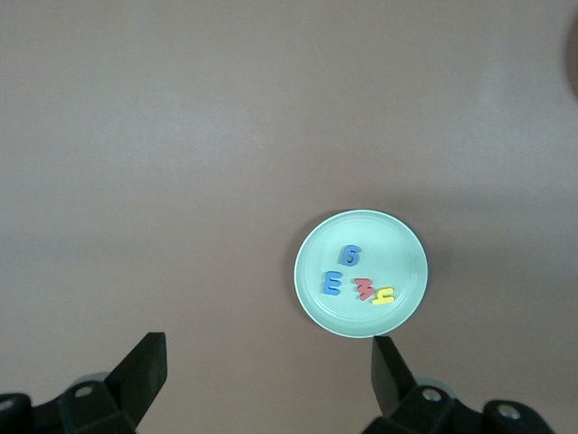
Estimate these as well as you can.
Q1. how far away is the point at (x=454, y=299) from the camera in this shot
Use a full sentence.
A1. In camera coordinates, the point at (x=454, y=299) has a depth of 21.8 in.

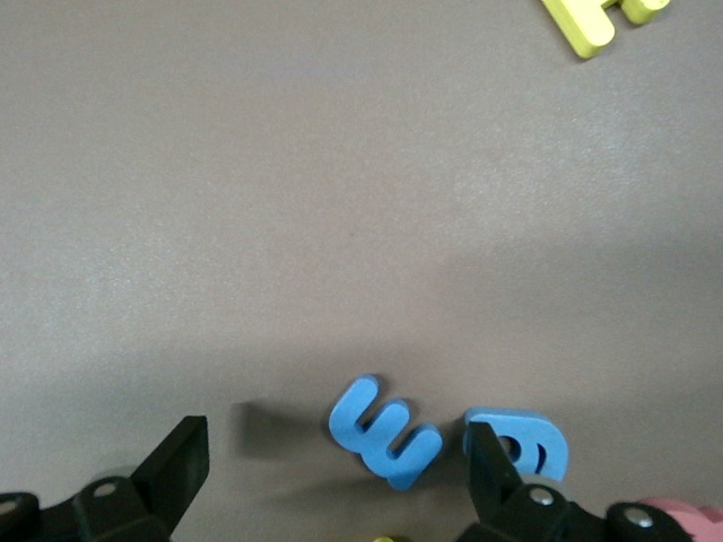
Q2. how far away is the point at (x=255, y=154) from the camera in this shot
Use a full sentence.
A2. In camera coordinates, the point at (x=255, y=154) has a depth of 6.2 in.

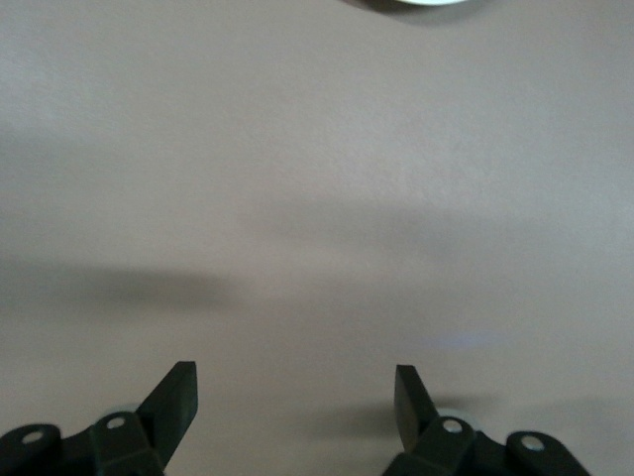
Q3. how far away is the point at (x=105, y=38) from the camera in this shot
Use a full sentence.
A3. In camera coordinates, the point at (x=105, y=38) has a depth of 8.9 in.

